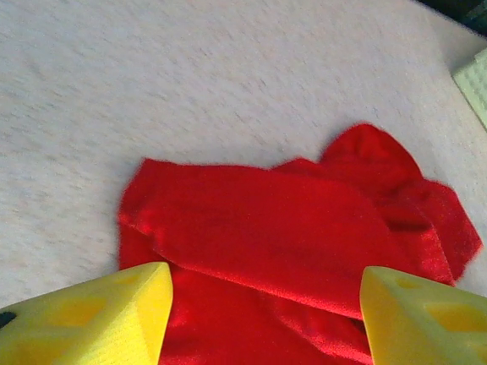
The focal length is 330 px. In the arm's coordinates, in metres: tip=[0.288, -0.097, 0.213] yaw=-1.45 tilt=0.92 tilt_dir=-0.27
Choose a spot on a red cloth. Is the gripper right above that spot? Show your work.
Red cloth: pixel (267, 248)
Where the gripper would land: (152, 280)
Error right in the picture ≈ 0.071 m
Error up in the picture ≈ 0.024 m
Picture right, in the arm's axes = (cos(yaw), sin(yaw)) = (cos(-1.45), sin(-1.45)) = (0.121, -0.993)
Picture up, in the arm's axes = (-sin(yaw), cos(yaw)) = (0.993, 0.121)
Move = error right × picture right + error up × picture up = 0.071 × (0.121, -0.993) + 0.024 × (0.993, 0.121) = (0.032, -0.068) m
Goal = tip + move = (0.288, -0.097) + (0.032, -0.068) = (0.320, -0.165) m
Distance to move = √(0.032² + (-0.068)²) = 0.075 m
Lined up (within 0.02 m)? 0.075 ≥ 0.02, so no
